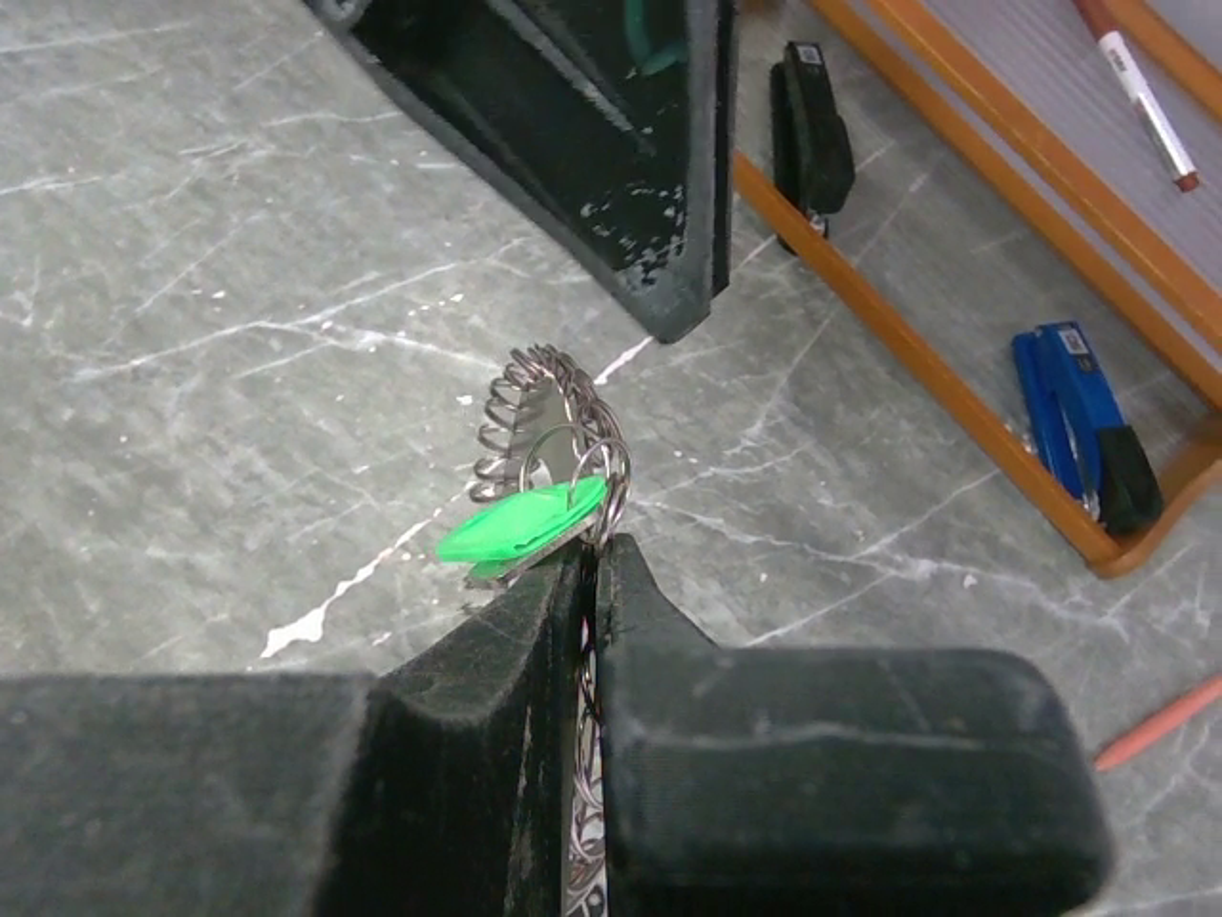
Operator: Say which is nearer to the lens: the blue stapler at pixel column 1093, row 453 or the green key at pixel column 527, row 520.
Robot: The green key
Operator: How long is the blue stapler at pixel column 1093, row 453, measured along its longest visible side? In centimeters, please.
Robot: Roughly 14.8 cm
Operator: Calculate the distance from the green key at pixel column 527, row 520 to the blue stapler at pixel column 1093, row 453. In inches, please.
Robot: Roughly 18.4 in
